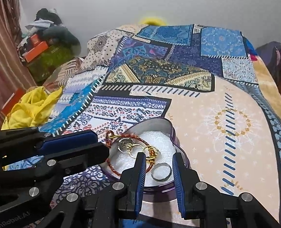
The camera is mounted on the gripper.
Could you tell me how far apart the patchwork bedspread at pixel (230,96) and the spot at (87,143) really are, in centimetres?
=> The segment joining the patchwork bedspread at pixel (230,96) and the spot at (87,143) has a length of 23.4 cm.
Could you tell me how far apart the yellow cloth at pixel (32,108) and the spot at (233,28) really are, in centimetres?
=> The segment joining the yellow cloth at pixel (32,108) and the spot at (233,28) has a length of 157.5 cm.
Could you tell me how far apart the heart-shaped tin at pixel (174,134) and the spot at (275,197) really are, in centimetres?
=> The segment joining the heart-shaped tin at pixel (174,134) and the spot at (275,197) has a length of 14.0 cm.
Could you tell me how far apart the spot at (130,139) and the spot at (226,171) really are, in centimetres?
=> The segment joining the spot at (130,139) and the spot at (226,171) has a length of 12.2 cm.
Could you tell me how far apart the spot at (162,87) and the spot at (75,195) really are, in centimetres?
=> The segment joining the spot at (162,87) and the spot at (75,195) has a length of 24.6 cm.
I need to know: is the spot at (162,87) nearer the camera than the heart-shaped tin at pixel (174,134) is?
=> No.
